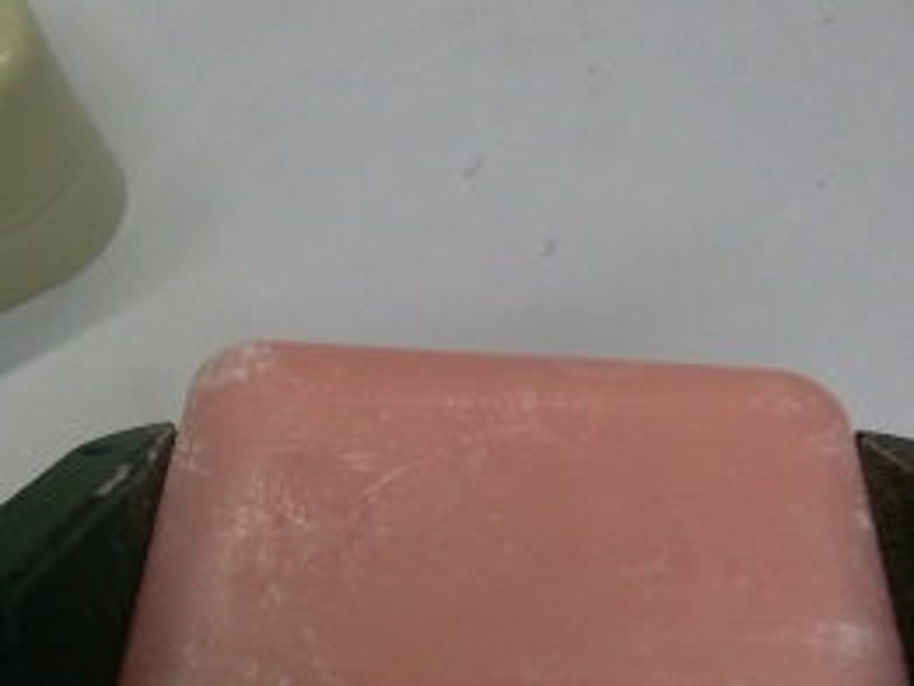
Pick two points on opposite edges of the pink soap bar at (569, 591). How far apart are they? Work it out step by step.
Physical size ≈ 6.9 cm
Edges: (141, 591), (884, 591)
Size in the image = 884 − 141 = 743 px
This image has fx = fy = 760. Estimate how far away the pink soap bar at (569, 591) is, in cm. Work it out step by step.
Depth = focal length × physical size / size in the image = 760 × 6.9 / 743 = 7.1 cm
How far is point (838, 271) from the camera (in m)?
0.128
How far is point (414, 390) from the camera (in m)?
0.077
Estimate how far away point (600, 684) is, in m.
0.064
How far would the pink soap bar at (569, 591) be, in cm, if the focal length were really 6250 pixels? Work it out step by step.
Depth = focal length × physical size / size in the image = 6250 × 6.9 / 743 = 58.0 cm
